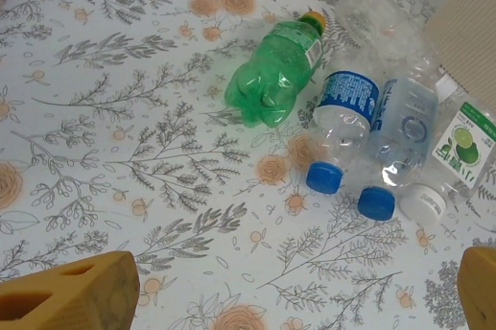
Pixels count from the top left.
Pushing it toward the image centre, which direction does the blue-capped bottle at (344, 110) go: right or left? left
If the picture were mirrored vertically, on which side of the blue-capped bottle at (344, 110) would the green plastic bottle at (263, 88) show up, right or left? left
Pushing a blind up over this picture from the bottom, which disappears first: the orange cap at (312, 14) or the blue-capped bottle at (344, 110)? the blue-capped bottle
